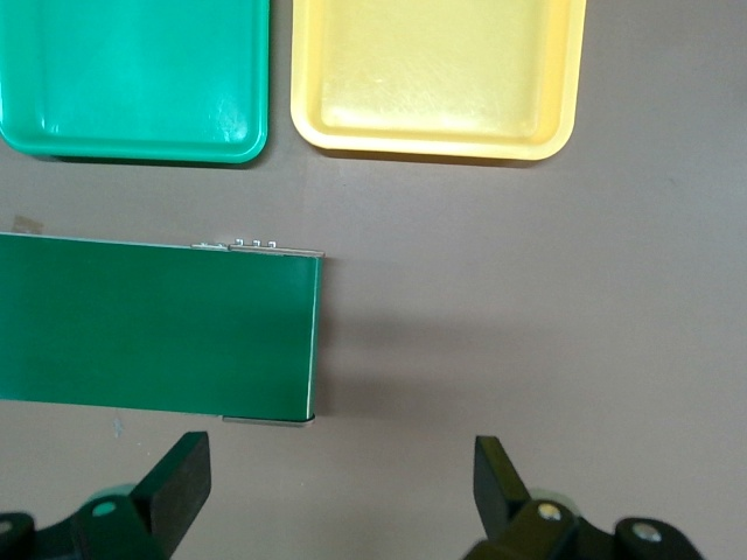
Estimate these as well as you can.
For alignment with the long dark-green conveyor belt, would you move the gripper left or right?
left

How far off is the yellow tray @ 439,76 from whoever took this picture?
438 mm

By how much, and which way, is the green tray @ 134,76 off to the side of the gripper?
left: 222 mm

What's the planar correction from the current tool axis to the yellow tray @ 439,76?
right: 75 mm and up: 227 mm

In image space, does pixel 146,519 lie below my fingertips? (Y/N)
Y

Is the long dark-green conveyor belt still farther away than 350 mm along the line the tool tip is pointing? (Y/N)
N

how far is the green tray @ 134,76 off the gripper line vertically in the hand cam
up: 227 mm

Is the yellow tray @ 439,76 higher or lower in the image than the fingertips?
higher

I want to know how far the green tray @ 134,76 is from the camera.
437 mm

